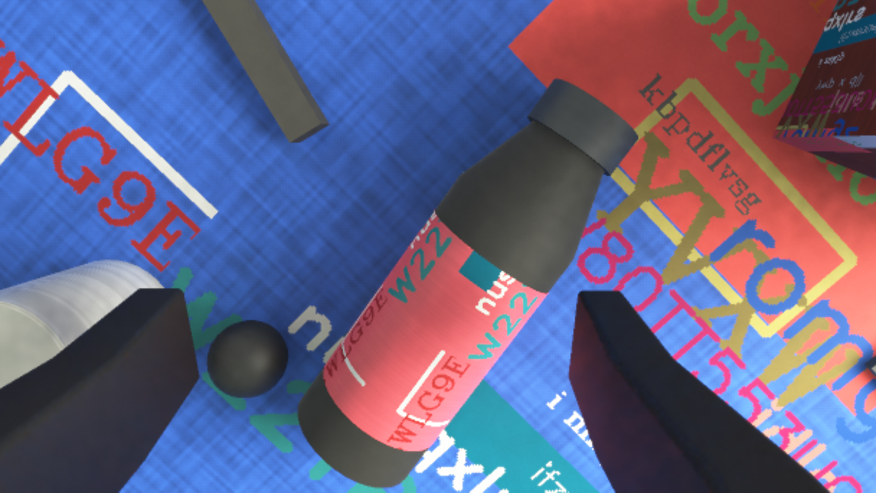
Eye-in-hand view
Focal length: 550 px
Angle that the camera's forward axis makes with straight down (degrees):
11
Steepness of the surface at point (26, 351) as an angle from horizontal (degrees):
0
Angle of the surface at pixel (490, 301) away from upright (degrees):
75
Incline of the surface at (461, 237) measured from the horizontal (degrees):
32
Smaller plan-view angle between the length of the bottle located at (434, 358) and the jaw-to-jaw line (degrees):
55
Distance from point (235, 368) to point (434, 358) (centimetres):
7
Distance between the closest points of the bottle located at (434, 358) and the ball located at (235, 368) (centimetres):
1
